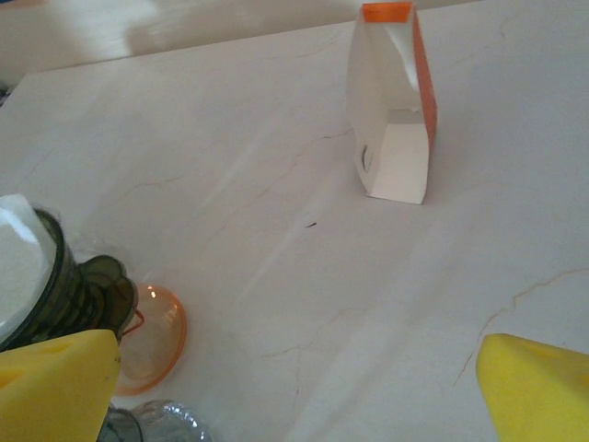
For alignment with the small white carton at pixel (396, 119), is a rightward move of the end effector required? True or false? true
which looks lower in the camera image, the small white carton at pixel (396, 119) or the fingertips the fingertips
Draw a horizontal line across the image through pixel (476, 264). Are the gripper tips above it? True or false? false
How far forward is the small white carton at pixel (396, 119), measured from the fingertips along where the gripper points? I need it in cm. 35.0
